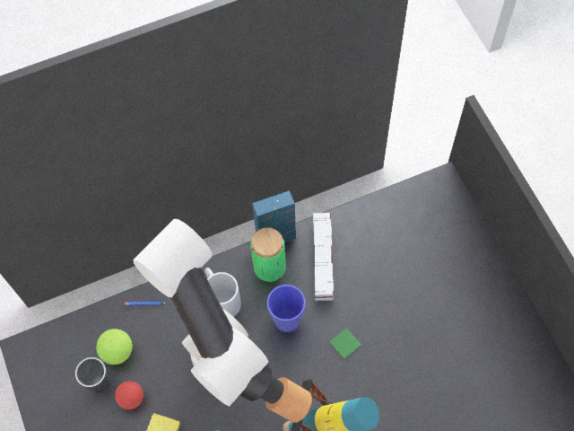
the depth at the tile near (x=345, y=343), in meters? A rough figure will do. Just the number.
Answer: 2.1
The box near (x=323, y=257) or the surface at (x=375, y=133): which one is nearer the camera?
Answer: box near (x=323, y=257)
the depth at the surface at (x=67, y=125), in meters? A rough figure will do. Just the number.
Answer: 2.1
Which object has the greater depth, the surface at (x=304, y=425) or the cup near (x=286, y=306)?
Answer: cup near (x=286, y=306)
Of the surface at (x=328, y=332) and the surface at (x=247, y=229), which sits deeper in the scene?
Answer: surface at (x=247, y=229)
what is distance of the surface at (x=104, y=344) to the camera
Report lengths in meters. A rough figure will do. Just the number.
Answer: 2.0
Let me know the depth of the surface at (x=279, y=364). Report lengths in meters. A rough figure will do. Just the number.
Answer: 2.1
